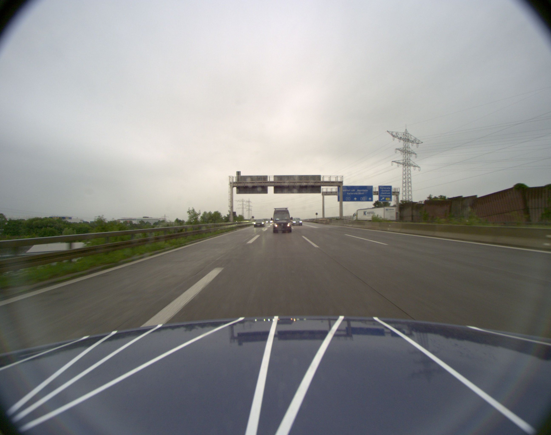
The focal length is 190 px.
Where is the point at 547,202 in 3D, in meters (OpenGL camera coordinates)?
(31.84, 1.97, -22.73)

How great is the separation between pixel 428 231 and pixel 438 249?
550 cm

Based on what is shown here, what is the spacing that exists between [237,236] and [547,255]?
58.0 ft

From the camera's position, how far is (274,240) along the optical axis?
13.8 metres

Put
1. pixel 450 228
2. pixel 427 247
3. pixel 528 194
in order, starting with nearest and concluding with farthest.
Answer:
pixel 427 247, pixel 450 228, pixel 528 194

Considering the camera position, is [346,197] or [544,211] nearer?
[544,211]

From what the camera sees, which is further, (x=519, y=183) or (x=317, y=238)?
(x=519, y=183)

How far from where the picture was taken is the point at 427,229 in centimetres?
1345

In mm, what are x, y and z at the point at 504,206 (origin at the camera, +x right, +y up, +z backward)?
(31695, 1854, -26881)

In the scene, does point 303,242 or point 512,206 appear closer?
point 303,242

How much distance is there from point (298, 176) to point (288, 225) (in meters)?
17.8

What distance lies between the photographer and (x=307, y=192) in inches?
1455

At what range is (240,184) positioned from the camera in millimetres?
35972

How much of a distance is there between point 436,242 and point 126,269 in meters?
15.1

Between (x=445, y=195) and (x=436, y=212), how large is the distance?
12.6 metres

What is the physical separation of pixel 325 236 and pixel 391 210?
2933cm

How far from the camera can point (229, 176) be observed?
35047 millimetres

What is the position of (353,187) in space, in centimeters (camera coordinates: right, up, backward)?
(1974, 835, -4946)

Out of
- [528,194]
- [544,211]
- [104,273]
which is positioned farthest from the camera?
[528,194]

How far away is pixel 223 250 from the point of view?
400 inches

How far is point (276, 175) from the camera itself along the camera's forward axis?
3706 cm

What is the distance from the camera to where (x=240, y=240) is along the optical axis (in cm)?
1467

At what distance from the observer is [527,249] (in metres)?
7.93
